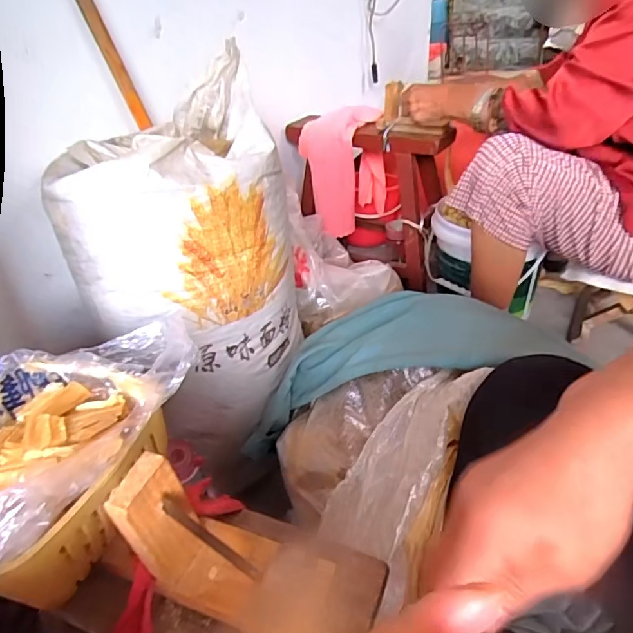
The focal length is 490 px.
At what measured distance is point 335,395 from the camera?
2.099 ft

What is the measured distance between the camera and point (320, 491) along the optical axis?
1.950 feet

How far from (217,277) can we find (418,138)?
0.66 metres

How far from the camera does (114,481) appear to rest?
36.4 centimetres

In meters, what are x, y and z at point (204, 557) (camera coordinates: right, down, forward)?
(-0.084, 0.182, 0.369)

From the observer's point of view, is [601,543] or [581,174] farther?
[581,174]

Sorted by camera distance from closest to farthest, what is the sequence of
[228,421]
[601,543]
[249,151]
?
[601,543], [249,151], [228,421]

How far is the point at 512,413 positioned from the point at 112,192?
47.5 cm

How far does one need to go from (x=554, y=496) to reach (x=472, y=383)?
26.4cm

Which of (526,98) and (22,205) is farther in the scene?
(526,98)

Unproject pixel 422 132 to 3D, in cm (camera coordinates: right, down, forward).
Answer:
(22.9, -39.9, 106.1)

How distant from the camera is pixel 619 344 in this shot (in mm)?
1051

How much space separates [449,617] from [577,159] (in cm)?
86.3

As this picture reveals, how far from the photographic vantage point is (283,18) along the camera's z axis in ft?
5.32

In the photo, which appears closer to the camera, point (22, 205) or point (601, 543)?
point (601, 543)

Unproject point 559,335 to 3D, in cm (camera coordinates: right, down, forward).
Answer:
(56.3, 4.5, 113.0)

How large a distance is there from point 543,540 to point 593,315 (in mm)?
1020

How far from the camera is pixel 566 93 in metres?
0.76

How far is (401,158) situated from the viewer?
108.9 centimetres

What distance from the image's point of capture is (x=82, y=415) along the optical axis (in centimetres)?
41.2

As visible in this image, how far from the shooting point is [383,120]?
1095 mm

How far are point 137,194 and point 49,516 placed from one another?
36.0cm

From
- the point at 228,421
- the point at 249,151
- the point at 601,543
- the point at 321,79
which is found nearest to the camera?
the point at 601,543
